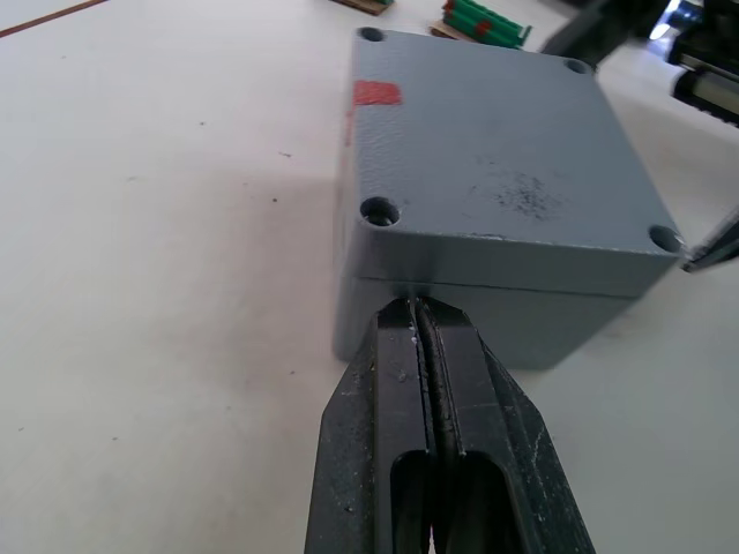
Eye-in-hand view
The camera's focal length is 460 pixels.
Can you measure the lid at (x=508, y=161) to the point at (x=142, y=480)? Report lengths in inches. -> Approximately 4.3 inches.
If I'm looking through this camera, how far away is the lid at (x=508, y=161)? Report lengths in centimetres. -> Approximately 10.0 centimetres.
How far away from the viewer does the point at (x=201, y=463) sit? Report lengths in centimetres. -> Approximately 10.7 centimetres.
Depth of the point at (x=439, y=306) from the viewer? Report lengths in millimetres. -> Approximately 95 millimetres.
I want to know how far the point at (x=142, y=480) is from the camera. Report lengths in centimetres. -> Approximately 10.3 centimetres.
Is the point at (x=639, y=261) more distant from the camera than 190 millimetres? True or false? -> False.
